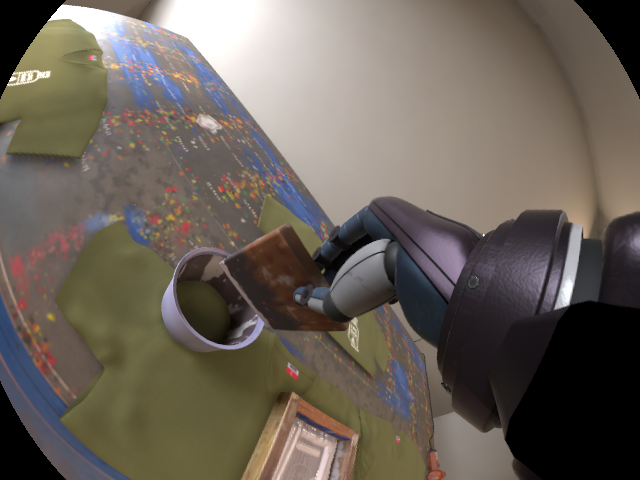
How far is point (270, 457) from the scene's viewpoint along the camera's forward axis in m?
0.164

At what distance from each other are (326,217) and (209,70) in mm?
966

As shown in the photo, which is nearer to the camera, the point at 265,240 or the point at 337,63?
the point at 265,240

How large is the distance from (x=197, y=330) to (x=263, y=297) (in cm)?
14.3

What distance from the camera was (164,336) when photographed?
0.627 ft

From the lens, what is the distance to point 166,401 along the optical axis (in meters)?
0.144

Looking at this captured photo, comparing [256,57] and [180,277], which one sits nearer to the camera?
[180,277]

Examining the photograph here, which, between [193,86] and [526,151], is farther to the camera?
[526,151]

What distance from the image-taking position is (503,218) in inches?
34.44

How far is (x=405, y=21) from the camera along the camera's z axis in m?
0.582

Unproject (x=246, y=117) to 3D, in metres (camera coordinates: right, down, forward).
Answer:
(-0.322, -0.537, 0.778)

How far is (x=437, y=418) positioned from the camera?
1.860 metres

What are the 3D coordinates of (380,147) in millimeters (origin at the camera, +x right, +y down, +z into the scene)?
(286, -437, 903)

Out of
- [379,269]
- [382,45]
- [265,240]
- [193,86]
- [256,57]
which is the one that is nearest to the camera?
[379,269]

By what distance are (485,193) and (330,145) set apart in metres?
0.857

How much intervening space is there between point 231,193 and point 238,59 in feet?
3.281

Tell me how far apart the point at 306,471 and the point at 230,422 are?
0.576 ft

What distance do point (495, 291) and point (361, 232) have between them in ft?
0.329

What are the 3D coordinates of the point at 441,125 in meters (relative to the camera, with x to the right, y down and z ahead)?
(0.583, -0.549, 0.790)

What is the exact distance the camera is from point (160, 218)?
27.3 cm

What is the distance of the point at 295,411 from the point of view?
0.812 feet

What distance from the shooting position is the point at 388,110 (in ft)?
2.697

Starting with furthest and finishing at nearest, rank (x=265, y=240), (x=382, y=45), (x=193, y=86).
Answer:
(x=382, y=45) → (x=193, y=86) → (x=265, y=240)
